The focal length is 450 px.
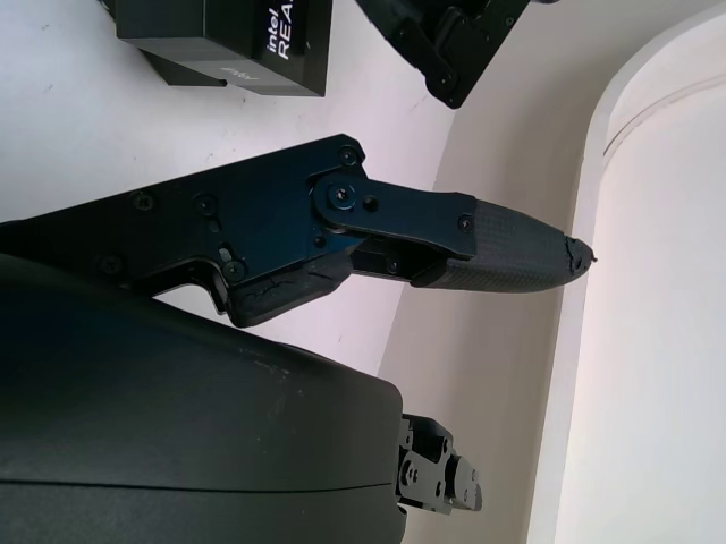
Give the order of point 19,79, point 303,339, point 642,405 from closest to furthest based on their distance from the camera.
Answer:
point 19,79 < point 303,339 < point 642,405

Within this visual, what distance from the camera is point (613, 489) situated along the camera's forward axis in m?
0.65

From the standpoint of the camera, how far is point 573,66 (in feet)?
2.94

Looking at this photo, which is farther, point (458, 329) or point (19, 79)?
point (458, 329)

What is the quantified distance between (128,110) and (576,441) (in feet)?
2.36

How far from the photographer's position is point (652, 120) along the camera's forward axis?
863 mm

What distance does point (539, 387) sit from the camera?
685 millimetres

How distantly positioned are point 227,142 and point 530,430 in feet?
1.98

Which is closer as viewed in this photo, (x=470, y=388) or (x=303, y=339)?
(x=303, y=339)

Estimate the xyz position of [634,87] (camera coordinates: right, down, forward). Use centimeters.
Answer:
(48.2, -34.2, 81.2)

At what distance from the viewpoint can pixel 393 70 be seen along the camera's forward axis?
50.9cm

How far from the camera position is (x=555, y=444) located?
608 millimetres

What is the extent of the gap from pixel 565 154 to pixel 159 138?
0.79m

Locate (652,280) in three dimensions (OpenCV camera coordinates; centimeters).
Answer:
(47.0, 1.2, 74.1)

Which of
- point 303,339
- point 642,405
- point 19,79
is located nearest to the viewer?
point 19,79

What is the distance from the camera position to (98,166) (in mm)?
203

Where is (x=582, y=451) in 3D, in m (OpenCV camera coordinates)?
(0.319, 0.271, 0.673)

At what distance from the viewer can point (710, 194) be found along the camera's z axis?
0.77m

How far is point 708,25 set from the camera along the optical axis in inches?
29.30

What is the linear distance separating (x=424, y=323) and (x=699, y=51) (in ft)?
2.27

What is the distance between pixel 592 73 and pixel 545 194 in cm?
28.7

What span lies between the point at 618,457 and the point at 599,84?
2.253 ft

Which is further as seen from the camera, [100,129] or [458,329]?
[458,329]
